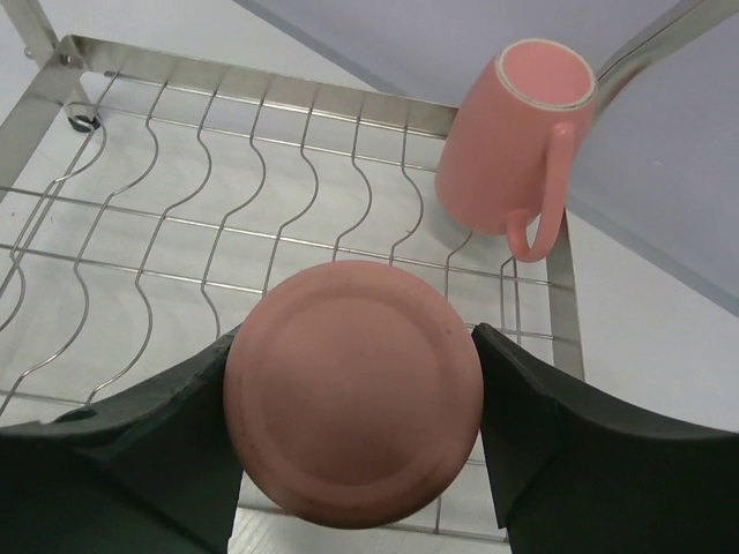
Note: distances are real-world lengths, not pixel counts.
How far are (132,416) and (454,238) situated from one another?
31.8 centimetres

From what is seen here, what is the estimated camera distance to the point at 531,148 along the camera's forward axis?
0.24 metres

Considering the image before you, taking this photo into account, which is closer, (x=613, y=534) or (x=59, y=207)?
(x=613, y=534)

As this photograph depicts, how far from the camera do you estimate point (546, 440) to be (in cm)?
8.6

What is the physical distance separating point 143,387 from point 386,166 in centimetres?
33.3

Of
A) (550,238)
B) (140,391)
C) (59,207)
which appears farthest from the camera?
(59,207)

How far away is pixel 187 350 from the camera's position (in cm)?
30.0

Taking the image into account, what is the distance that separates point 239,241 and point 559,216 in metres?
0.23

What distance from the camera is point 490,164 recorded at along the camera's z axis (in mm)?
266

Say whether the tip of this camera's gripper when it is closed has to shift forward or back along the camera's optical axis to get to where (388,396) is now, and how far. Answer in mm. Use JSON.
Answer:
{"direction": "back", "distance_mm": 54}

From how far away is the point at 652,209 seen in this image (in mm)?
384

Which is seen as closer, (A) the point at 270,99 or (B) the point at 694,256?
(A) the point at 270,99

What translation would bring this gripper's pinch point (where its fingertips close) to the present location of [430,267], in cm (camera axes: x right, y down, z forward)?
(4.7, -2.8, 20.1)

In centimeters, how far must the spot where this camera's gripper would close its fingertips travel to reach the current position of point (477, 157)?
16.6

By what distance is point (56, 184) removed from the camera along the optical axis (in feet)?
1.14

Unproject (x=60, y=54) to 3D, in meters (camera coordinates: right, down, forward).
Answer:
(-0.222, -0.161, 0.319)

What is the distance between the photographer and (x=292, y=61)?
44.2cm

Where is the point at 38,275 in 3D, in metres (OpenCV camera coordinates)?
(-0.232, -0.003, 0.311)

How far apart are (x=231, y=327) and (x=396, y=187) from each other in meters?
0.18

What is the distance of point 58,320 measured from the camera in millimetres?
298

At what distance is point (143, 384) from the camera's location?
9.3 cm

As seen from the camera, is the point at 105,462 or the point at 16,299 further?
the point at 16,299

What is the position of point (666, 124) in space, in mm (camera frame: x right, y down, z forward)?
(220, -116, 332)

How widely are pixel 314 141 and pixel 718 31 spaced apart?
0.967 ft

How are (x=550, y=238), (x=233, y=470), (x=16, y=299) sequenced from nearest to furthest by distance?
(x=233, y=470) → (x=550, y=238) → (x=16, y=299)

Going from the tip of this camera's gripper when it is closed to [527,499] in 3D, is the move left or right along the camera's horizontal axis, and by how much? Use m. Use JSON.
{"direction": "right", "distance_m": 0.035}

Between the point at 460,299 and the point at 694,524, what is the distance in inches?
11.44
